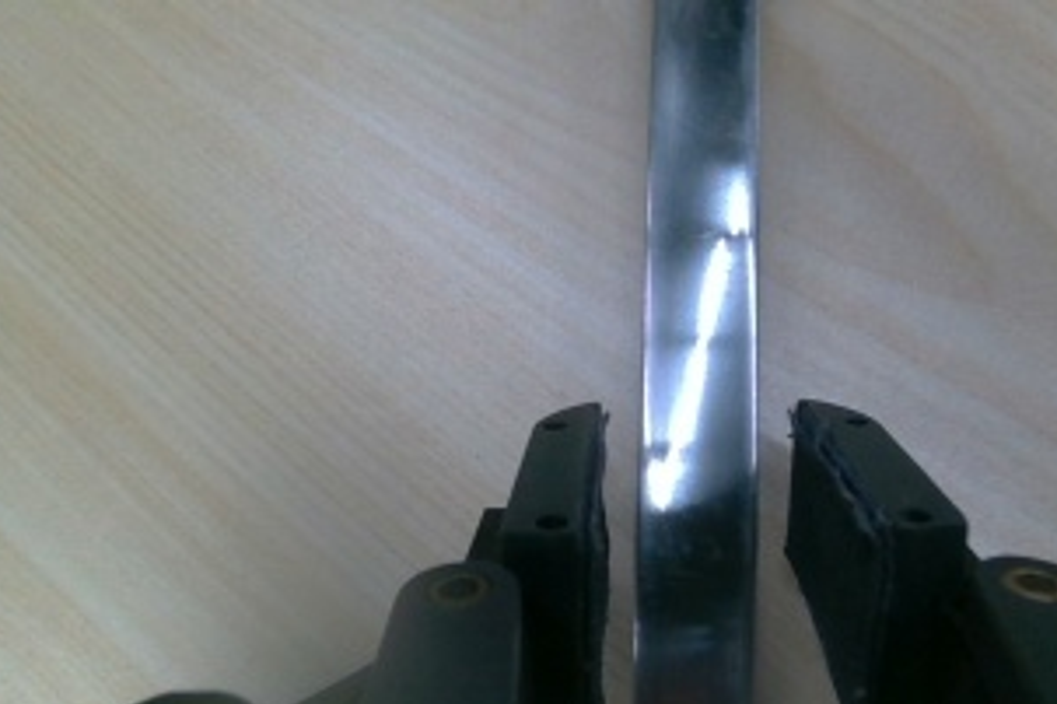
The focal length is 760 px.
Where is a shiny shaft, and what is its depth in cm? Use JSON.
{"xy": [698, 464], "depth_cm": 9.3}
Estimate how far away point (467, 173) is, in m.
0.13
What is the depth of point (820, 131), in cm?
12.7
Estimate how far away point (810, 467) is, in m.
0.09
